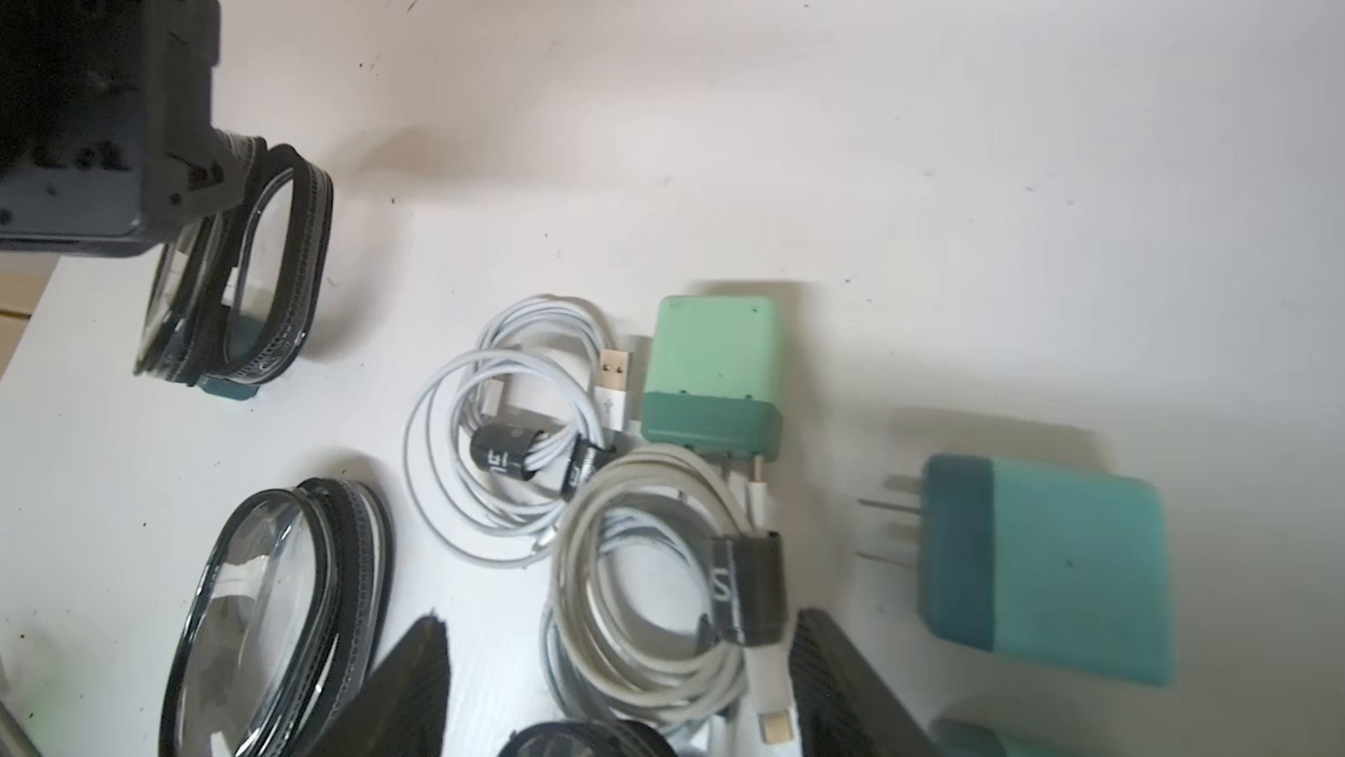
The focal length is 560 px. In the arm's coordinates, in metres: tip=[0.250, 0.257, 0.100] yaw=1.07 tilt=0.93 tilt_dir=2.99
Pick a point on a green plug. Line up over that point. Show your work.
Green plug: pixel (717, 367)
Going straight down, the gripper lands at: (712, 622)
Offset right in the picture ≈ 0.006 m
Offset up in the picture ≈ 0.066 m
Picture right, in the arm's axes = (cos(yaw), sin(yaw)) = (cos(1.07), sin(1.07)) = (0.480, 0.877)
Picture up, in the arm's axes = (-sin(yaw), cos(yaw)) = (-0.877, 0.480)
Move = offset right × picture right + offset up × picture up = 0.006 × (0.480, 0.877) + 0.066 × (-0.877, 0.480) = (-0.055, 0.037) m
New position = tip + move = (0.250, 0.257) + (-0.055, 0.037) = (0.195, 0.294) m
Distance to move = √((-0.055)² + 0.037²) = 0.066 m
Lined up already (within 0.02 m)? 0.066 ≥ 0.02, so no
